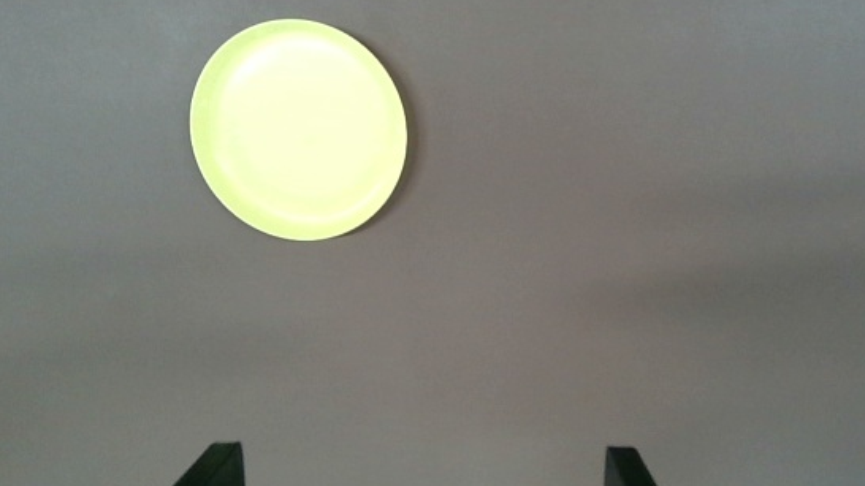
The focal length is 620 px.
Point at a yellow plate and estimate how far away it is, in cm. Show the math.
Location: (298, 117)
Edge pixels: (218, 49), (378, 209)
Span in the image = sqrt((378 - 218)**2 + (209 - 49)**2) = 226 px
Real span ~ 19.0 cm
Depth = focal length * real span / span in the image = 620 * 19.0 / 226 = 52.1 cm
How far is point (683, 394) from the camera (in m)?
0.583
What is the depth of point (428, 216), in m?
0.552
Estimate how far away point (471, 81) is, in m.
0.522
